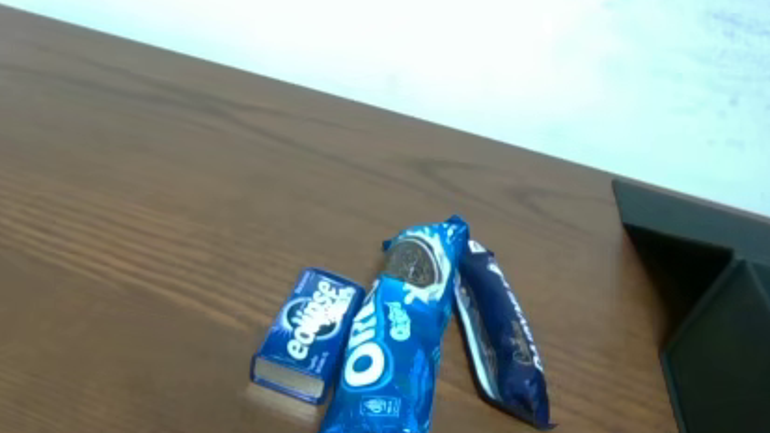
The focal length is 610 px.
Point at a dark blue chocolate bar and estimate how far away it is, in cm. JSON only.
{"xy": [297, 361], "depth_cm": 29.2}
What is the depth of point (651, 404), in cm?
34.5
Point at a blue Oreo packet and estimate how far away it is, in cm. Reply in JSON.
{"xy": [375, 422], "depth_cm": 26.2}
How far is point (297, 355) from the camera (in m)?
0.294
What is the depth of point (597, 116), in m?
0.586
